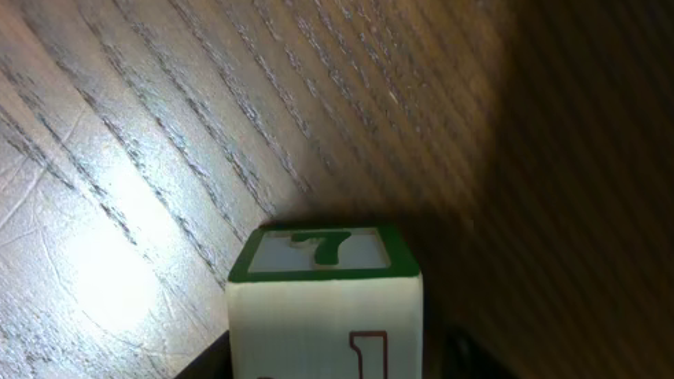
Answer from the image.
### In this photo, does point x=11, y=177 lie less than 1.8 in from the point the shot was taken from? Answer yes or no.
No.

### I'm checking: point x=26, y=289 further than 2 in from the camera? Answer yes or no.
Yes.

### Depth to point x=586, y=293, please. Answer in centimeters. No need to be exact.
Estimated at 10 cm.

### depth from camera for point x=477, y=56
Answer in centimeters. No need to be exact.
That's 9 cm.

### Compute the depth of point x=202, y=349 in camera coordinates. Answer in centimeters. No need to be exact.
Estimated at 10 cm.

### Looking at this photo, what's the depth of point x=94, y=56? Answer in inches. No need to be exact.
Somewhere near 3 in.

